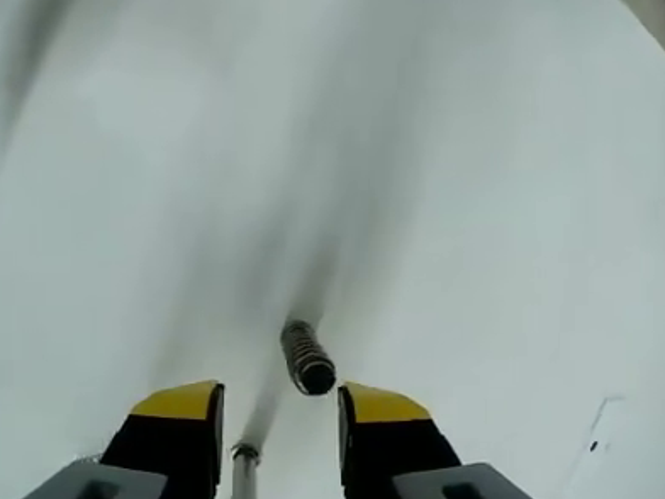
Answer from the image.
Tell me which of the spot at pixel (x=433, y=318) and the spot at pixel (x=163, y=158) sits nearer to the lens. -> Going with the spot at pixel (x=163, y=158).
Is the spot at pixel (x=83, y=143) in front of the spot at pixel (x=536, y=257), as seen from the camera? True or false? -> true
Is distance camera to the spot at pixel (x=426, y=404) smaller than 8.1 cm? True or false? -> false
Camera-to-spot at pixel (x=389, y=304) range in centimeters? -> It's 17.9 cm away.
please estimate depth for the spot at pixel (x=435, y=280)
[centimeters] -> Roughly 18.4 cm from the viewpoint.
